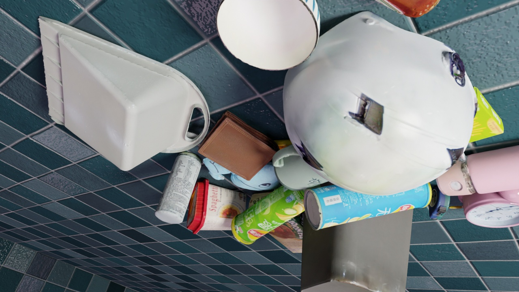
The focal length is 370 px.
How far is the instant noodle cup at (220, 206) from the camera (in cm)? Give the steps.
Edge pixels: (188, 206), (246, 206)
Real size across the view ≈ 13.9 cm
Size in the image = 246 − 188 = 58 px
Depth = focal length × real size ÷ size in the image = 370 × 13.9 ÷ 58 = 88.7 cm
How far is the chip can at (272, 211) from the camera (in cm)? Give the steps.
Edge pixels: (232, 234), (304, 191)
Real size across the view ≈ 17.4 cm
Size in the image = √((304 − 232)² + (234 − 191)²) = 84 px
Depth = focal length × real size ÷ size in the image = 370 × 17.4 ÷ 84 = 76.6 cm
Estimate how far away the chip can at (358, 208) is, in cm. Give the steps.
Edge pixels: (304, 212), (431, 185)
Real size across the view ≈ 22.4 cm
Size in the image = √((431 − 304)² + (212 − 185)²) = 130 px
Depth = focal length × real size ÷ size in the image = 370 × 22.4 ÷ 130 = 63.8 cm
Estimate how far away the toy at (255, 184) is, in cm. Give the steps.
Edge pixels: (208, 172), (277, 177)
Real size across the view ≈ 14.2 cm
Size in the image = √((277 − 208)² + (177 − 172)²) = 69 px
Depth = focal length × real size ÷ size in the image = 370 × 14.2 ÷ 69 = 76.1 cm
